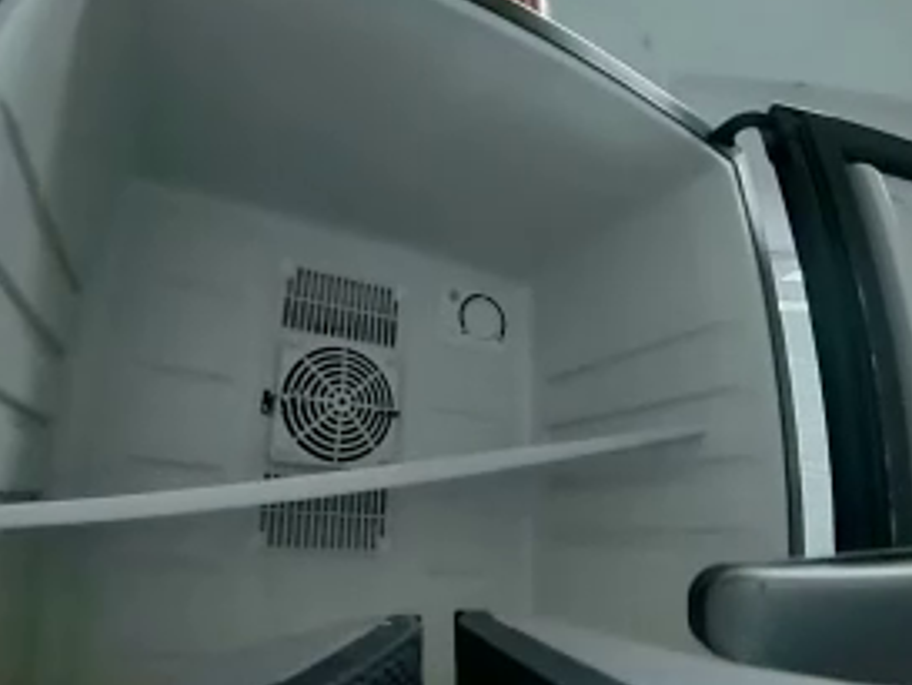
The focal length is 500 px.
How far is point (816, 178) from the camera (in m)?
0.243
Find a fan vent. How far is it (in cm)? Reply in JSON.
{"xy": [325, 302], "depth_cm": 33.8}
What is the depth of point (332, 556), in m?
0.308
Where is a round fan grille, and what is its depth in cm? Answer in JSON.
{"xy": [339, 402], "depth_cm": 32.9}
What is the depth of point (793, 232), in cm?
25.6
